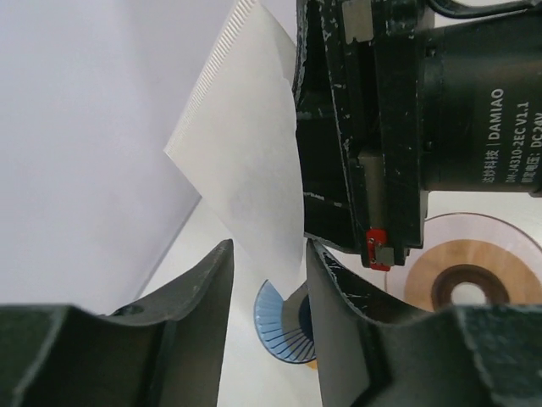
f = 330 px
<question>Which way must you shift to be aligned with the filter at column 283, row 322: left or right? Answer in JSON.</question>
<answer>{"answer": "right"}</answer>
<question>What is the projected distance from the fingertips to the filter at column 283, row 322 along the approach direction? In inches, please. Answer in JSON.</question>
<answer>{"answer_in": 2.2}</answer>
